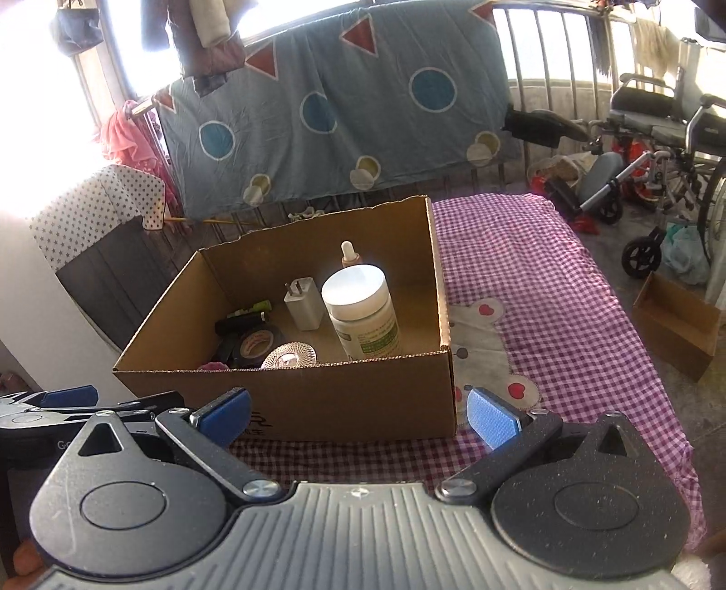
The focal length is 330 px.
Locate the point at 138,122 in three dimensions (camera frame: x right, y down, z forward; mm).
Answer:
(-1174, -993, 1324)

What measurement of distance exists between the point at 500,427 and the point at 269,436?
0.238 metres

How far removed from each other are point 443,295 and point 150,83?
2190 mm

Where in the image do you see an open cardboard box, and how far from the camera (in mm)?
(354, 400), 223 mm

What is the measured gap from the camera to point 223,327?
1.367ft

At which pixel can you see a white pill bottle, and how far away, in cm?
(363, 309), 24.6 cm

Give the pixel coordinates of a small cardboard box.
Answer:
[676, 325]

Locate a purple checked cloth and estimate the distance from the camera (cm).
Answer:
(567, 309), 31.1 cm

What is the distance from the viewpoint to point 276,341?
0.372 m

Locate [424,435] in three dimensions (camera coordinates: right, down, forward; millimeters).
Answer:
(50, 98, 250)

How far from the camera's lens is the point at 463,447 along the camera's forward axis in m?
0.242

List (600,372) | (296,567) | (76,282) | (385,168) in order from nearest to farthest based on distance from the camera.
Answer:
(296,567)
(600,372)
(76,282)
(385,168)

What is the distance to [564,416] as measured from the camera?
23.0cm

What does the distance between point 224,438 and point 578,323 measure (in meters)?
0.329

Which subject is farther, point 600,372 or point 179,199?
point 179,199

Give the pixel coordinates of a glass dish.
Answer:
(288, 355)

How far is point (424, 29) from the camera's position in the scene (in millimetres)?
1021

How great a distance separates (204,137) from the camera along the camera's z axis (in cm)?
138.3

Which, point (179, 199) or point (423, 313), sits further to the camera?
point (179, 199)

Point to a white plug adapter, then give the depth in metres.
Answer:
(303, 303), 0.367 metres

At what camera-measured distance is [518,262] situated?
0.385 meters

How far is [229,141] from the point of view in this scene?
1.398 m

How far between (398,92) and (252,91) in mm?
646
